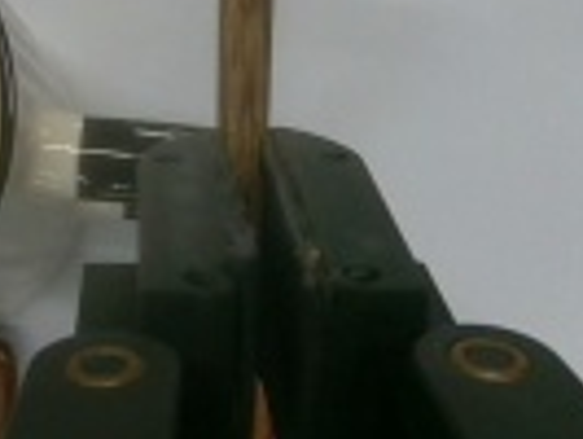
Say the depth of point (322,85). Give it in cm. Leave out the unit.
23.7

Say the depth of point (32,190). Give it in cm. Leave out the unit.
14.7

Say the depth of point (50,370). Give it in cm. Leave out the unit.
7.0

